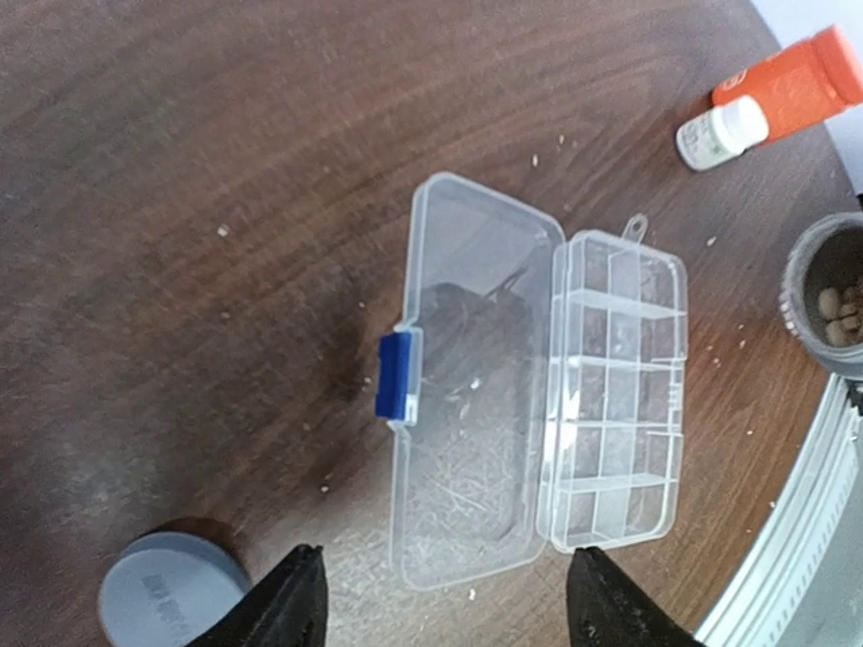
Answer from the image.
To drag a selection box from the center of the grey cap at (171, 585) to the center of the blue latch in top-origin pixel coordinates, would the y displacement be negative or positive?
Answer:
Negative
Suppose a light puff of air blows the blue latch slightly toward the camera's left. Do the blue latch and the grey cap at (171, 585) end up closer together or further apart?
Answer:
Closer together
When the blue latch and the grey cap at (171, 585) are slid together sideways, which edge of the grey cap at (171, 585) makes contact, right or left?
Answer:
Right
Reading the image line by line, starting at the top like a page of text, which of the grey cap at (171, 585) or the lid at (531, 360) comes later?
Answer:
The grey cap
